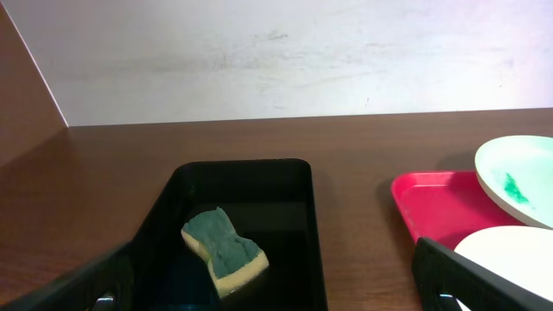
| forward fingertip travel left to the sponge | 134mm |
| remaining stroke from the jaw tips to the red tray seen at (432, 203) | 222mm |
| the red tray side relative to gripper (left/right) | right |
| lateral correction for the sponge | left |
